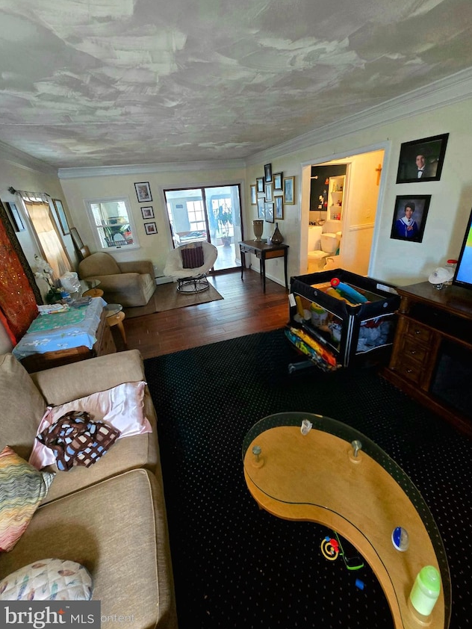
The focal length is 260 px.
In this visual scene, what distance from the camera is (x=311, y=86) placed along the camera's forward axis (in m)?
1.72

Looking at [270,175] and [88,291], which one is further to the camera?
[270,175]

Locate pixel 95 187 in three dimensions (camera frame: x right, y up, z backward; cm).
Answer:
(-249, 224, -455)

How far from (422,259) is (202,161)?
4181 millimetres

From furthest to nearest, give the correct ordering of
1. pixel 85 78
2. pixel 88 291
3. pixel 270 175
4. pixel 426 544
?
1. pixel 270 175
2. pixel 88 291
3. pixel 85 78
4. pixel 426 544

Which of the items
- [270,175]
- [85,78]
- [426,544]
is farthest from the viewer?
[270,175]

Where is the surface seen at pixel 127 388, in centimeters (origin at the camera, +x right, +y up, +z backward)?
(-68, -46, -161)

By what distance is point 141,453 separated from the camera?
1298 mm

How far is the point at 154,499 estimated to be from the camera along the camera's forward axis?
3.62 ft

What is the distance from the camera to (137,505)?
41.7 inches

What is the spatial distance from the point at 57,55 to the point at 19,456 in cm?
183

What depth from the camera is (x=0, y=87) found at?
1.39 meters

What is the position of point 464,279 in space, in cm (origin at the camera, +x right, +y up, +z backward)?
(156, 24, -175)

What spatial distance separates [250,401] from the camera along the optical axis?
84.0 inches

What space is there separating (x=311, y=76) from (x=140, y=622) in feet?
8.54

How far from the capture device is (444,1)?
3.24ft

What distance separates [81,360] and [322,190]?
465 centimetres

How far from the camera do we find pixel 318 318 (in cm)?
262

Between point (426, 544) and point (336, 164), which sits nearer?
point (426, 544)

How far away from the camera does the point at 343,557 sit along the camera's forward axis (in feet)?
3.91

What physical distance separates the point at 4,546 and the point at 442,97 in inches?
138

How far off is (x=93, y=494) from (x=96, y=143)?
10.8ft

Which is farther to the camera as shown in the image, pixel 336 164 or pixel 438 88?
pixel 336 164
